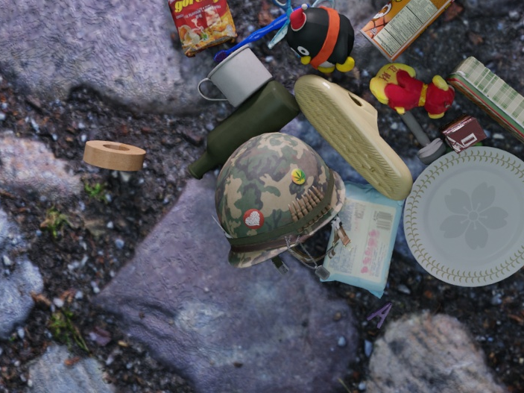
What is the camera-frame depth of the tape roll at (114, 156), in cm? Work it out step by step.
Edges: (84, 149), (143, 161)
Physical span across the view ≈ 9.9 cm
Apparent span = √((143 - 84)² + (161 - 149)²) = 60 px
Focal length ≈ 680 px
Depth = focal length · physical span / apparent span = 680 · 9.9 / 60 = 112.2 cm
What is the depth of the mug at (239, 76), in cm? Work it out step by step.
Edges: (207, 100), (258, 58)
Physical span across the view ≈ 10.7 cm
Apparent span = √((258 - 207)² + (100 - 58)²) = 66 px
Depth = focal length · physical span / apparent span = 680 · 10.7 / 66 = 110.2 cm
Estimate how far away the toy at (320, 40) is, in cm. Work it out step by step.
Edges: (285, 39), (354, 39)
Physical span across the view ≈ 11.0 cm
Apparent span = 354 - 285 = 69 px
Depth = focal length · physical span / apparent span = 680 · 11.0 / 69 = 108.4 cm
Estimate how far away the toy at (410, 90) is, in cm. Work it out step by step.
Edges: (371, 79), (451, 105)
Physical span across the view ≈ 13.5 cm
Apparent span = √((451 - 371)² + (105 - 79)²) = 84 px
Depth = focal length · physical span / apparent span = 680 · 13.5 / 84 = 109.3 cm
